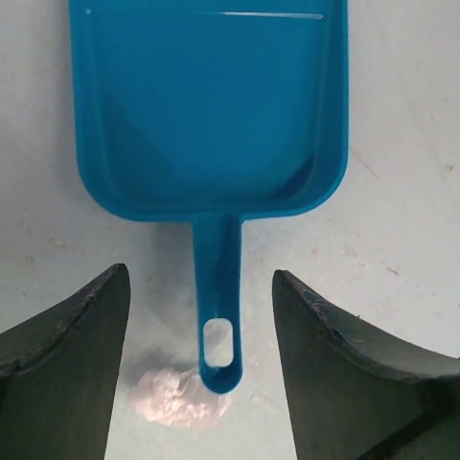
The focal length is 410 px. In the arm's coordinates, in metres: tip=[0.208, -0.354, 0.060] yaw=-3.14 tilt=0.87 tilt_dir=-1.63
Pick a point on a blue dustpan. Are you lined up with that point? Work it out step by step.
Blue dustpan: at (210, 77)
Where the gripper would land, going straight down: (194, 271)
Offset right in the picture ≈ 0.009 m
Offset up in the picture ≈ 0.090 m
Picture right, in the arm's axes = (cos(yaw), sin(yaw)) = (cos(-3.14), sin(-3.14)) = (-1.000, -0.002)
Picture up, in the arm's axes = (-sin(yaw), cos(yaw)) = (0.002, -1.000)
Move = offset right × picture right + offset up × picture up = 0.009 × (-1.000, -0.002) + 0.090 × (0.002, -1.000) = (-0.009, -0.090) m
Target = tip + move = (0.208, -0.354) + (-0.009, -0.090) = (0.199, -0.444) m
Length of the move = √((-0.009)² + (-0.090)²) = 0.090 m
Lined up (within 0.02 m)? 0.090 ≥ 0.02, so no
